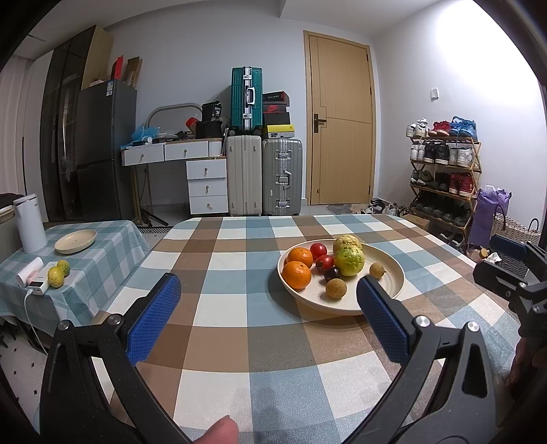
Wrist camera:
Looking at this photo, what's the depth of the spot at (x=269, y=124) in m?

1.80 m

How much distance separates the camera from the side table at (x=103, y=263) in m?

0.52 m

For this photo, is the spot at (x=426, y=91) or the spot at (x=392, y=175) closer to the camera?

the spot at (x=426, y=91)

